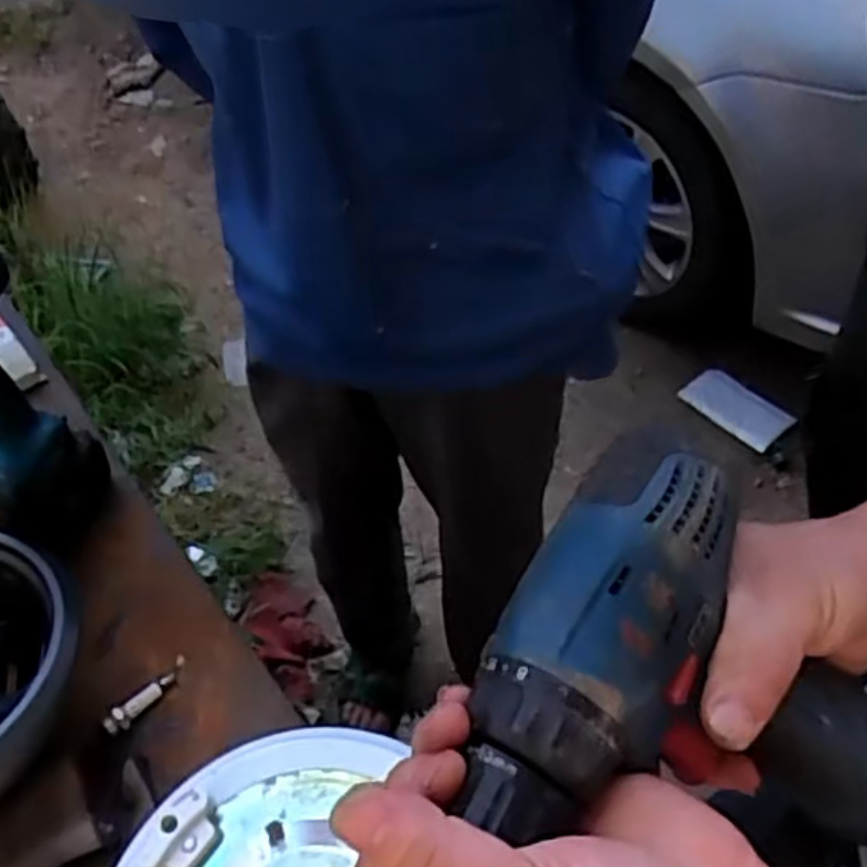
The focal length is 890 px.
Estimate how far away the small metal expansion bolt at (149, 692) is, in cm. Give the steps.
Endpoints: (105, 732), (185, 659)
Real size ≈ 7.0 cm
Size in the image = sqrt((185 - 105)^2 + (732 - 659)^2) = 108 px
Distance = focal length * real size / size in the image = 890 * 7.0 / 108 = 57.7 cm
